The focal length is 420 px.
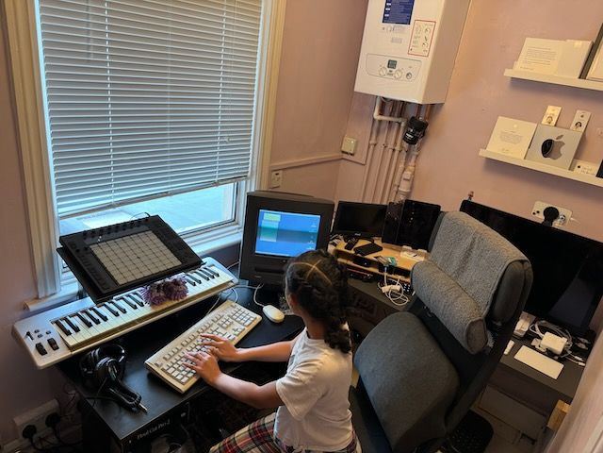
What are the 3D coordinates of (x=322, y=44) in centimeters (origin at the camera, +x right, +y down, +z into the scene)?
(11, -92, 211)

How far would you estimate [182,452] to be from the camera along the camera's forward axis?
1381 millimetres

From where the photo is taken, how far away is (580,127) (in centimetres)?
179

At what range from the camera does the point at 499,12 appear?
193 cm

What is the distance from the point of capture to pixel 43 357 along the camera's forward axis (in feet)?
3.89

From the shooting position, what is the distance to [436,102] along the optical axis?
211 cm

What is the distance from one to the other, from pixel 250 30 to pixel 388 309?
1384mm

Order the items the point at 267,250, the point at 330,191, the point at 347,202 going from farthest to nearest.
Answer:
the point at 330,191 → the point at 347,202 → the point at 267,250

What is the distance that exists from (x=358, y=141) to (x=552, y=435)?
1.73 metres

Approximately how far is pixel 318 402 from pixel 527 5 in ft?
6.20

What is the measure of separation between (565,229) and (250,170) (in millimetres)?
1517

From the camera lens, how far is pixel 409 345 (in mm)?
1292

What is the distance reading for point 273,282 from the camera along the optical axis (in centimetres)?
178

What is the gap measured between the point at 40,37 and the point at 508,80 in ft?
6.23

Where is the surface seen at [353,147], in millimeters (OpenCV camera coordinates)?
(317, -478, 2529)

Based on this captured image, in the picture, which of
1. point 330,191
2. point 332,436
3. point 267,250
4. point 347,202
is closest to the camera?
point 332,436

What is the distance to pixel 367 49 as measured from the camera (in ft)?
6.86

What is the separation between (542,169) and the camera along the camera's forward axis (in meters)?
1.85

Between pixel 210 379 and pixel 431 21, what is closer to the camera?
pixel 210 379

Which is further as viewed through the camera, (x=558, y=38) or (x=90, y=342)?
(x=558, y=38)

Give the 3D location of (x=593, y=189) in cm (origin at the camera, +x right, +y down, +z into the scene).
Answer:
(127, -16, 182)

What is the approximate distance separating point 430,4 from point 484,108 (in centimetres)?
56

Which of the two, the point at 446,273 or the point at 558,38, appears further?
the point at 558,38
